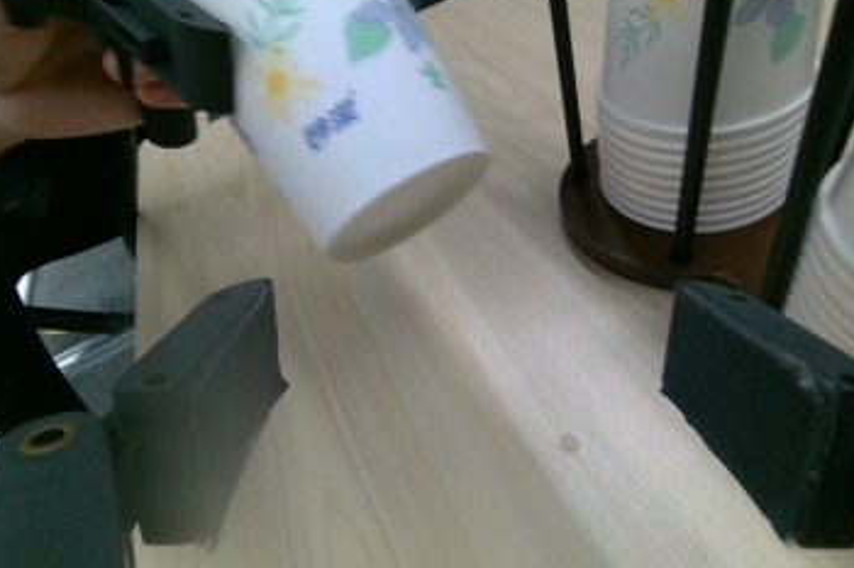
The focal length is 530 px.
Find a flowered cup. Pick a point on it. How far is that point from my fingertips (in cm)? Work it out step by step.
Where the fingertips would meet: at (465, 305), depth ≈ 11.2 cm
Flowered cup: at (350, 120), depth ≈ 12.1 cm
Forward = object depth - fingertip depth = 12.1 - 11.2 = 0.9 cm
Right of the fingertips ≈ -2.6 cm
Down from the fingertips ≈ -4.2 cm
Straight-line distance = √(forward² + right² + down²) = √(0.9² + (-2.6)² + (-4.2)²) = 5.0 cm
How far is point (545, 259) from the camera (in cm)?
22.9
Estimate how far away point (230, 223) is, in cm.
31.6
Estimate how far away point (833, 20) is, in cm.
10.2
